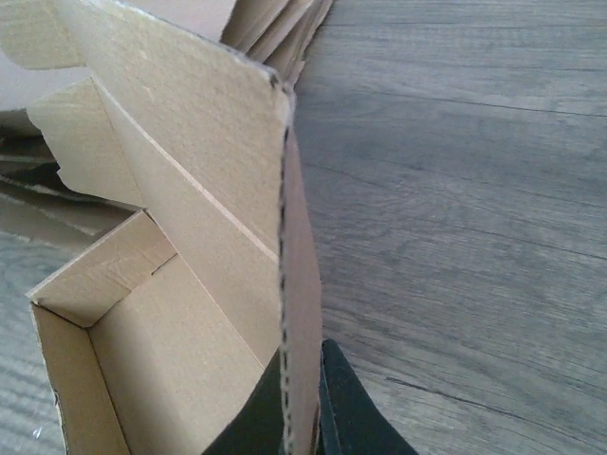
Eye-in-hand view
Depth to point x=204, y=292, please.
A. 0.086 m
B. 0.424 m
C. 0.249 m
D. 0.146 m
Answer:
C. 0.249 m
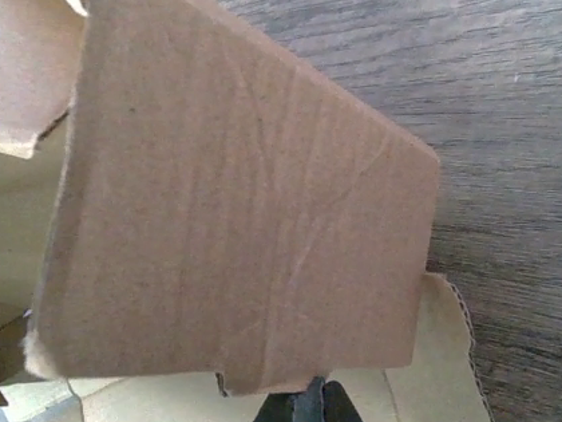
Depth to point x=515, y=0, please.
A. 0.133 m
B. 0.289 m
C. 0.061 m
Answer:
A. 0.133 m
